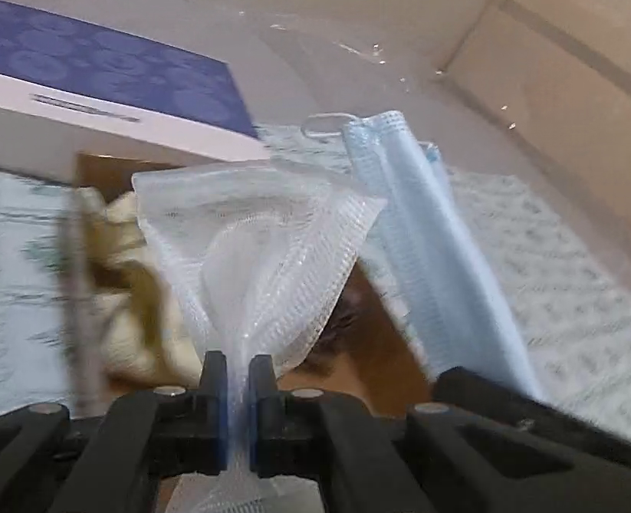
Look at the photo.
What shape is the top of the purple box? The top of the purple box looks rectangular.
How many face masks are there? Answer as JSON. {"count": 1}
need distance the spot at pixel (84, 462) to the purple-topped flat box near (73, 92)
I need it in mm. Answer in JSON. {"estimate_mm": 467}
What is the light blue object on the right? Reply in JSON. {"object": "face mask"}
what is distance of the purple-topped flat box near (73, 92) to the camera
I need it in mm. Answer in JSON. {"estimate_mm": 466}
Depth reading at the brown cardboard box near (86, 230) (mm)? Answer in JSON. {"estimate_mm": 333}
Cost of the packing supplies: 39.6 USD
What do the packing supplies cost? The packing supplies cost 39.6 USD.
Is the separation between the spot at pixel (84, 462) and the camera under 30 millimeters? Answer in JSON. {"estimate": false}
